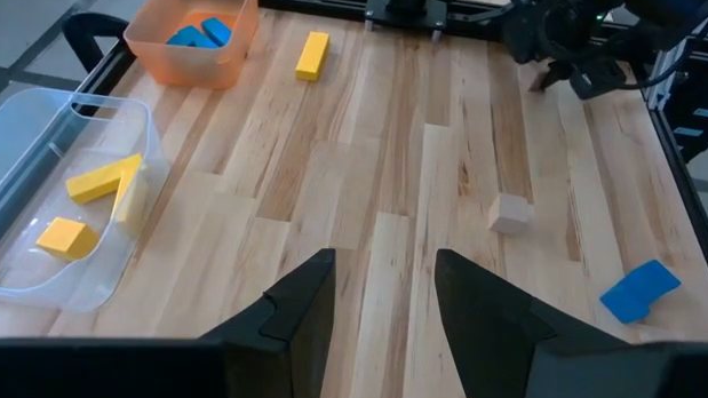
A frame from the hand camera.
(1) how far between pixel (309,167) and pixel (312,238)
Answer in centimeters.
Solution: Straight line: 9.2 cm.
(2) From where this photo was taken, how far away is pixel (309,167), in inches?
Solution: That's 16.9 in.
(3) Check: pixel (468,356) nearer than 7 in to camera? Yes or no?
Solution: yes
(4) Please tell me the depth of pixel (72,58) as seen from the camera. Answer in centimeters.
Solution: Maybe 184.0 cm.
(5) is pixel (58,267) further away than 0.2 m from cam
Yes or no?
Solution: yes
